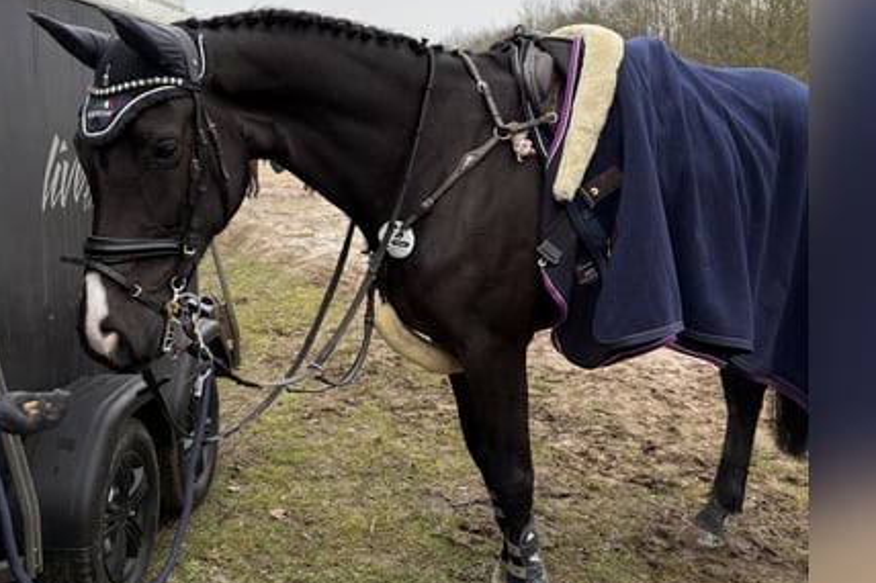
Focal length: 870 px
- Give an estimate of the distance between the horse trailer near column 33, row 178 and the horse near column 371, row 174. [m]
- About 0.94m.
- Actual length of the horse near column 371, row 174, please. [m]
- around 2.18m
